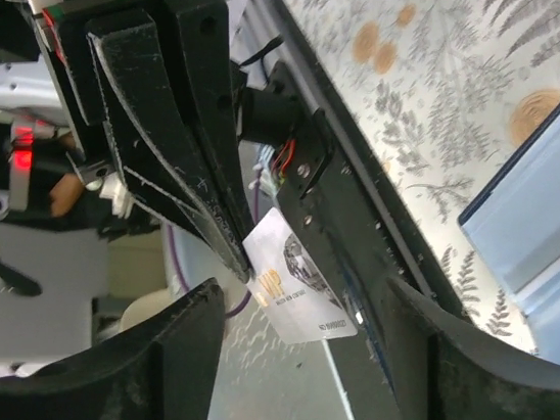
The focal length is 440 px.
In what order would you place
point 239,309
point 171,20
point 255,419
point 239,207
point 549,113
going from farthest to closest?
point 239,309 → point 255,419 → point 549,113 → point 239,207 → point 171,20

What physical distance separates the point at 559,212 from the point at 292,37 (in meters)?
0.431

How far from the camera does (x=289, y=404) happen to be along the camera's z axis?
0.472m

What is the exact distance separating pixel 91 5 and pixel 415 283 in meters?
0.281

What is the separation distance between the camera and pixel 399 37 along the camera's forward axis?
389 mm

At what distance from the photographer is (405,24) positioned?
384 mm

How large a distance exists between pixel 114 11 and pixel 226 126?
59 mm

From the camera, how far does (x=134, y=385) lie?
71 millimetres

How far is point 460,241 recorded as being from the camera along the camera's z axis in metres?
0.304

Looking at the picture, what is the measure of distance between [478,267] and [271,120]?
292mm

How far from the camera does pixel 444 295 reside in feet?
1.027

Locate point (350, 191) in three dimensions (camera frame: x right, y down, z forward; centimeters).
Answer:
(6.8, -1.7, 42.2)

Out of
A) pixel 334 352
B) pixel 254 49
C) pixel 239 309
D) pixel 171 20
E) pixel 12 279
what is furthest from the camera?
pixel 12 279

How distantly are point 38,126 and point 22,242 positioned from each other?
1.063 metres

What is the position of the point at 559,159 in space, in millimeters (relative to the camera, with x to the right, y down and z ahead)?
(154, -28, 235)

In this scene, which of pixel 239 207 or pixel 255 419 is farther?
pixel 255 419

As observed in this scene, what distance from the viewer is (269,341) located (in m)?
0.531

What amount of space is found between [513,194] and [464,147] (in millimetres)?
65

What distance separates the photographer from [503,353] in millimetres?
76

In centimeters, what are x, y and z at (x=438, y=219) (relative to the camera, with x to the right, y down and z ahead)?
(11.9, 0.7, 32.4)

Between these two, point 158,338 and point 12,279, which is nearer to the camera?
point 158,338

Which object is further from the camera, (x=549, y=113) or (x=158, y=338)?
(x=549, y=113)

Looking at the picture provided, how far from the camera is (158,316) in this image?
0.336ft
